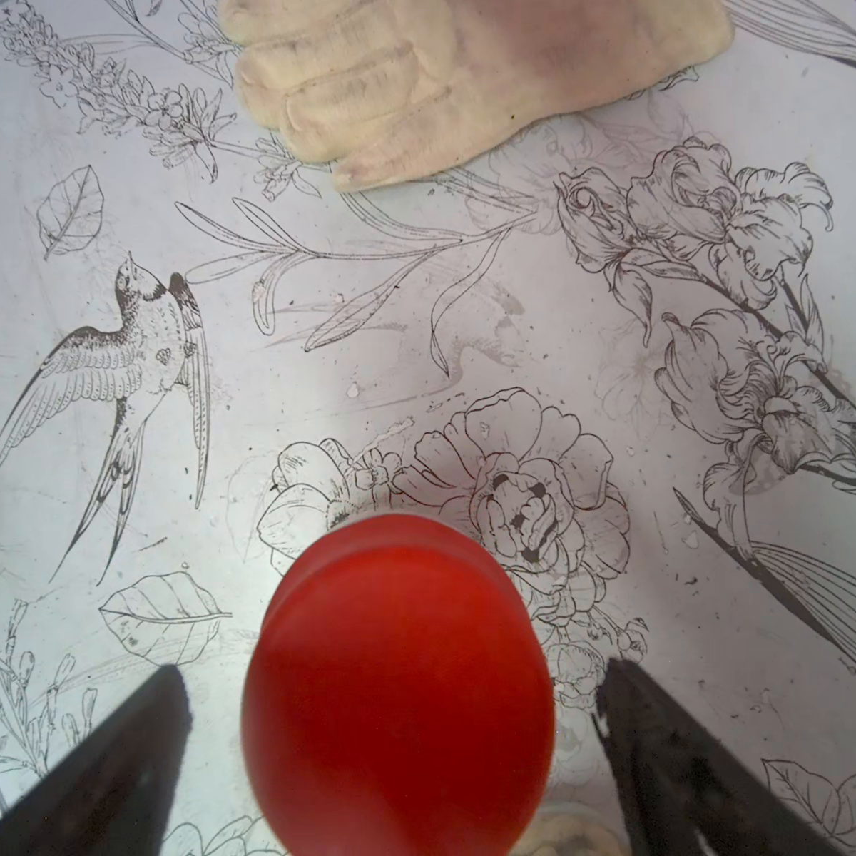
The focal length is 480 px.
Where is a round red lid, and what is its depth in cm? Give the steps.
Pixel: (395, 705)
Opposite edges: (245, 685), (552, 685)
Size in pixels = 552 − 245 = 307 px
Physical size ≈ 6.4 cm
Distance = focal length × physical size ÷ size in pixels = 480 × 6.4 ÷ 307 = 10.0 cm
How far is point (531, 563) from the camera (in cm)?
22.8
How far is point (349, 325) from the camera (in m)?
0.241
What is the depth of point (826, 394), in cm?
23.9
